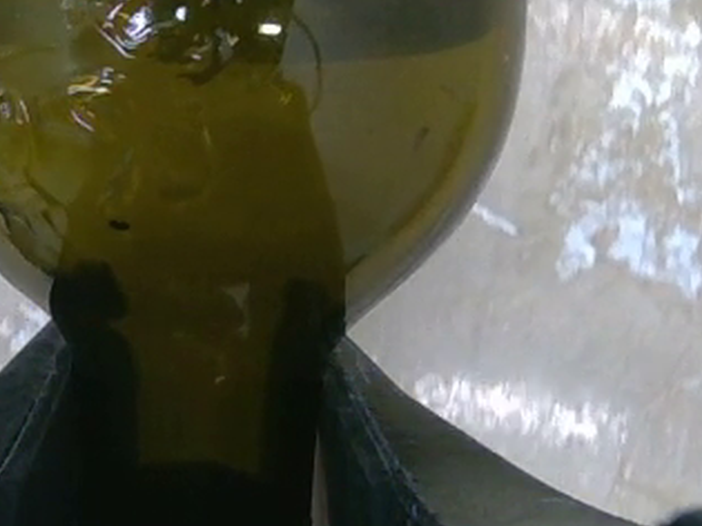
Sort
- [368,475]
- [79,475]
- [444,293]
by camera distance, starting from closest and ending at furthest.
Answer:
1. [368,475]
2. [79,475]
3. [444,293]

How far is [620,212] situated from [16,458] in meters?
0.147

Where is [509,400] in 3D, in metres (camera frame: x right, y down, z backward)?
(0.032, 0.028, -0.208)

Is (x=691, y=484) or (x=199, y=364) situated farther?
(x=691, y=484)

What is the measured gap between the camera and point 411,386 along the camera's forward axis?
0.206 meters

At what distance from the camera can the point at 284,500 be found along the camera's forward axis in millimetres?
112

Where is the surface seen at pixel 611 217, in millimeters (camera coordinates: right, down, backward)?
(51, -9, -202)

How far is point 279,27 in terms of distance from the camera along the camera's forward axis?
9.2cm

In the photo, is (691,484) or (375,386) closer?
(375,386)

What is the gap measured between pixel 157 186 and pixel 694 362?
0.479ft

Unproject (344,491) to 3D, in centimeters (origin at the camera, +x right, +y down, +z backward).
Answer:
(-0.1, 2.2, -9.6)

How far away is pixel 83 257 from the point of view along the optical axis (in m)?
0.100

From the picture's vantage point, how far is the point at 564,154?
7.81 inches

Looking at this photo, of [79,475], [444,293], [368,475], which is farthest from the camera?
[444,293]

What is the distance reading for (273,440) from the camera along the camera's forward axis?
11.0cm

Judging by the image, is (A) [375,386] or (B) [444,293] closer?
(A) [375,386]

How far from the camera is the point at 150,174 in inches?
3.75

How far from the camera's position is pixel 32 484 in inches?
3.26

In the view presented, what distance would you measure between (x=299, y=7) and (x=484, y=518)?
0.049 meters

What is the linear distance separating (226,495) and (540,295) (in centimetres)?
10.9

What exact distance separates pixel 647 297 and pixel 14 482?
154mm

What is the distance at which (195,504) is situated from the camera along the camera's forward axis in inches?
4.29

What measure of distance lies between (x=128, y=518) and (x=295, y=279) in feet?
0.111
